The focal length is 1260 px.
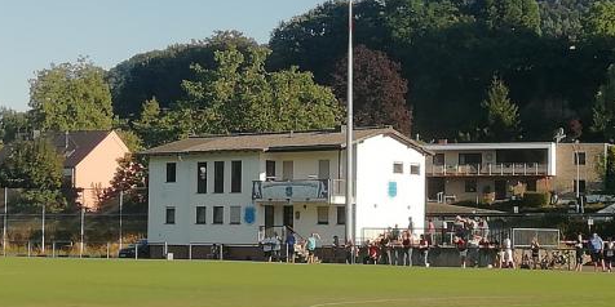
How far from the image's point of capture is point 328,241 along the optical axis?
2832 inches

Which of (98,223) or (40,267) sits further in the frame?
(98,223)

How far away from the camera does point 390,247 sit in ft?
194

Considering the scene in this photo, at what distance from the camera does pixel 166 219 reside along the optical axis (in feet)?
261

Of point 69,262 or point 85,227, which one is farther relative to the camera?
point 85,227

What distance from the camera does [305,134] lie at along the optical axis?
261 ft

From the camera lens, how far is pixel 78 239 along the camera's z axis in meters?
78.5

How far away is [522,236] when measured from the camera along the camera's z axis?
5923 cm

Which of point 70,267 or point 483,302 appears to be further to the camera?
point 70,267

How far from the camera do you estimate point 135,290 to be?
29248 mm

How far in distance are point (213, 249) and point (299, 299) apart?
48261 mm

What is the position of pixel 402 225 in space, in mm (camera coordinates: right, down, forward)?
(5647, 4264, 75073)

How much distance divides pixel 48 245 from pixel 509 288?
5117cm

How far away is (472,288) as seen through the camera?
3147 cm

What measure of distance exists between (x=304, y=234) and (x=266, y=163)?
533 cm

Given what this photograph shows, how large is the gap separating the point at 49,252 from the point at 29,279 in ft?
138

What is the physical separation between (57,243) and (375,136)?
68.6ft

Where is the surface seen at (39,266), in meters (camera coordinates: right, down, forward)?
(-10.13, 4.27, 47.71)

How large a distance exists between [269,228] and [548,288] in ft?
142

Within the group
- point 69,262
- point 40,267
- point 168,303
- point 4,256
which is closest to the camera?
point 168,303

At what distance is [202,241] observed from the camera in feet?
252

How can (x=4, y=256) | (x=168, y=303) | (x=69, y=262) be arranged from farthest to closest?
(x=4, y=256), (x=69, y=262), (x=168, y=303)

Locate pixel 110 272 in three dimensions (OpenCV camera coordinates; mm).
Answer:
(-6429, 3899, 41181)
